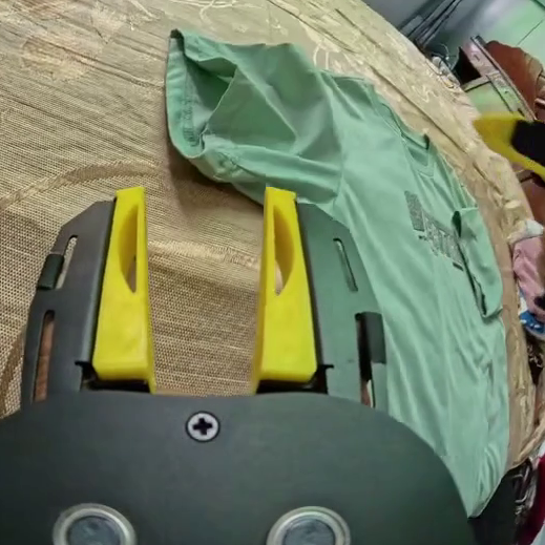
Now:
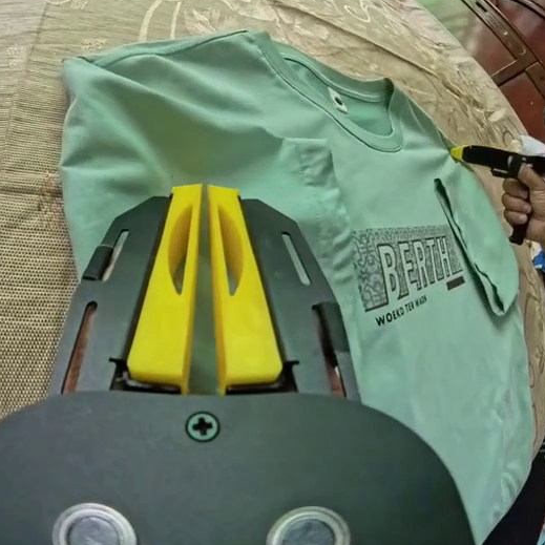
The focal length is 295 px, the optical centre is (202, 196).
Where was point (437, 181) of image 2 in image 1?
[456, 213]
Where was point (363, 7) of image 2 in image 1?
[425, 91]
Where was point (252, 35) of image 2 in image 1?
[366, 84]
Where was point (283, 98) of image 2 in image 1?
[377, 121]
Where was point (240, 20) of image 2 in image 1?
[358, 74]
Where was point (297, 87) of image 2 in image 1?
[384, 119]
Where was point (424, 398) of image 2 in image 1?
[439, 305]
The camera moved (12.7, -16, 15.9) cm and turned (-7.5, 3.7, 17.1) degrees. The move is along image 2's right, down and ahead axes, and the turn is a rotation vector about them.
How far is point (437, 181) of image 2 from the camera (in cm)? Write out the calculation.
Same point in image 1: (456, 213)
Lens distortion: too large to triangulate
Depth ≈ 31.5 cm
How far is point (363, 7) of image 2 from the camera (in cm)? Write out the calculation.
Same point in image 1: (425, 91)
Lens distortion: too large to triangulate
Depth ≈ 59.7 cm
